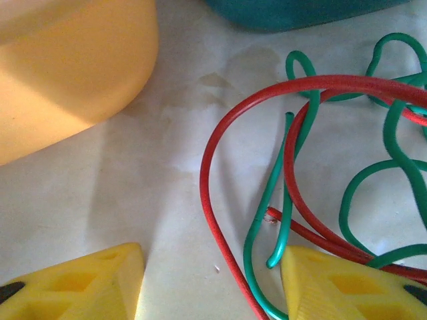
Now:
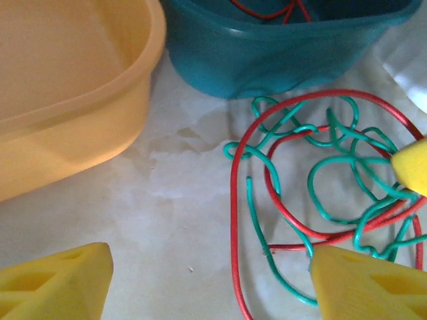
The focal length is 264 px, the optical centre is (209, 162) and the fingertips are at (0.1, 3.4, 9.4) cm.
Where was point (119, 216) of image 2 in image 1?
[122, 195]
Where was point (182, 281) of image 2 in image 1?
[205, 284]
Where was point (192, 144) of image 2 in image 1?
[219, 95]
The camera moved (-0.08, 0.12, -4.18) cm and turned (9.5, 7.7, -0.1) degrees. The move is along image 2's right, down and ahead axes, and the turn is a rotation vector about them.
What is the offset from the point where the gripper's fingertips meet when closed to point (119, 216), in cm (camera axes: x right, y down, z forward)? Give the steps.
In image 1: (122, 195)
Lens distortion: small
Without the rotation = (122, 195) rotated by (-9.5, -7.7, 0.1) degrees = (76, 244)
Shift in x = 76 - 119 = -43 px
Pixels from centre = 76 - 209 = -133 px
Depth = (focal length * move right - pixels from centre * move ahead) / shift = (264 * (-0.08) - (-133) * (-4.18)) / (-43) = (-21.12 - 555.94) / (-43) = -577.06 / (-43) = 13.4 cm
Right of the camera = (x - centre x) * depth / focal length = (119 - 209) * 13.4 / 264 = -4.6 cm
Down from the camera = (y - centre y) * depth / focal length = (216 - 162) * 13.4 / 264 = 2.7 cm
From the fingertips = (right, down, depth) - fingertips = (-4.6, 2.7, 13.4) - (0.1, 3.4, 9.4) = (-4.7, -0.7, 4.0) cm
Between the fingers? no
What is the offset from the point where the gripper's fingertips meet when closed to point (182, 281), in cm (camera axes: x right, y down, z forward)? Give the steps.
In image 1: (205, 284)
Lens distortion: small
Without the rotation = (205, 284) rotated by (-9.5, -7.7, 0.1) degrees = (167, 344)
Shift in y = 344 - 281 = 63 px
Pixels from centre = 344 - 162 = 182 px
Depth = (focal length * move down - pixels from centre * move ahead) / shift = (264 * 0.12 - 182 * (-4.18)) / 63 = (31.68 - (-760.76)) / 63 = 792.44 / 63 = 12.6 cm
Right of the camera = (x - centre x) * depth / focal length = (182 - 209) * 12.6 / 264 = -1.3 cm
Down from the camera = (y - centre y) * depth / focal length = (281 - 162) * 12.6 / 264 = 5.7 cm
From the fingertips = (right, down, depth) - fingertips = (-1.3, 5.7, 12.6) - (0.1, 3.4, 9.4) = (-1.4, 2.3, 3.2) cm
Between the fingers? no
